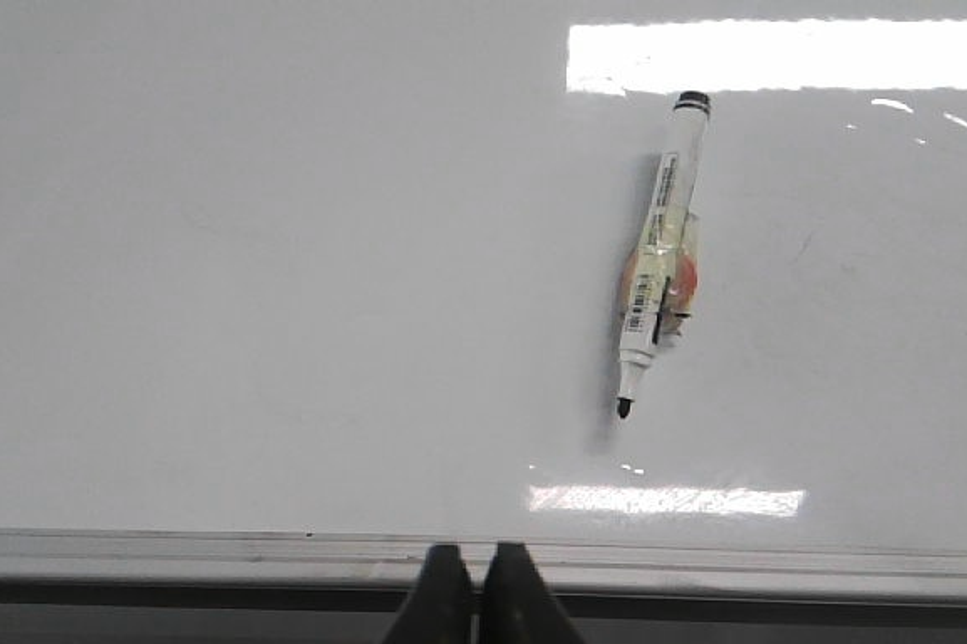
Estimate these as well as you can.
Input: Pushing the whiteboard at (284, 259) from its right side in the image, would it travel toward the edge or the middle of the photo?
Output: the edge
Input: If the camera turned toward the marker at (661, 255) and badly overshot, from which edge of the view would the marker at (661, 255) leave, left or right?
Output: left
